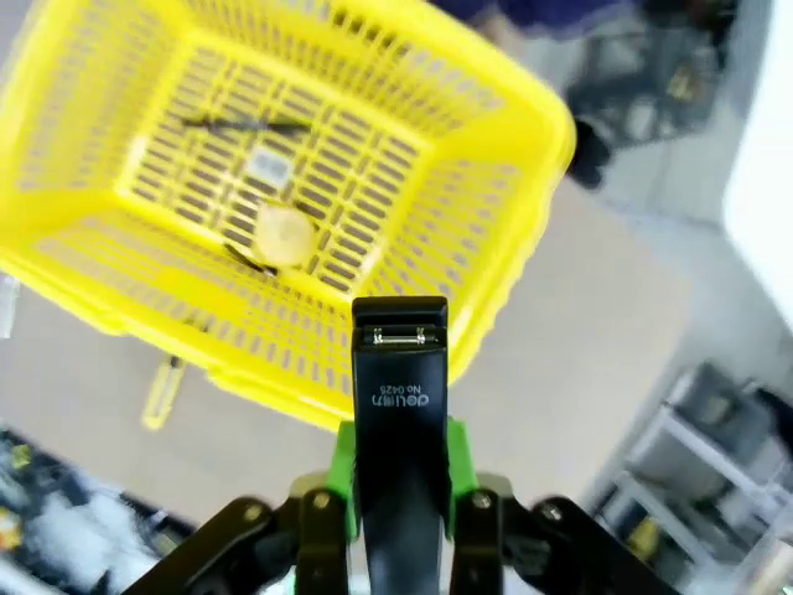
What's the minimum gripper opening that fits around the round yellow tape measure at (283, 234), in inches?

roughly 2.3 in

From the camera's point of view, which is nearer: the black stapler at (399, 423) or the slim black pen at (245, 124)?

the black stapler

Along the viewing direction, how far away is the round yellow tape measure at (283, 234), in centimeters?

roughly 40.2 cm

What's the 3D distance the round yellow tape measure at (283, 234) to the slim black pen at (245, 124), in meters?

roughly 0.114 m

